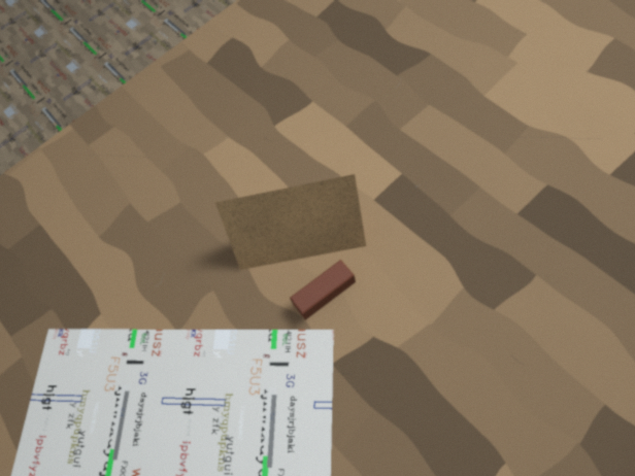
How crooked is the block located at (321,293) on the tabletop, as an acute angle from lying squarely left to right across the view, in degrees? 37
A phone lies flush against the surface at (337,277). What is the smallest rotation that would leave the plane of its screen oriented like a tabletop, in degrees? 1
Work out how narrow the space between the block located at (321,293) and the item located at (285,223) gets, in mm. 18
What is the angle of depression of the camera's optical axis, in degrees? 63
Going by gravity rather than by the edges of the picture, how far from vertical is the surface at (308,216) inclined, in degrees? 24
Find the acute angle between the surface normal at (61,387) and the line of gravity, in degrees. 0
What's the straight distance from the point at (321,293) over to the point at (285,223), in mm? 75
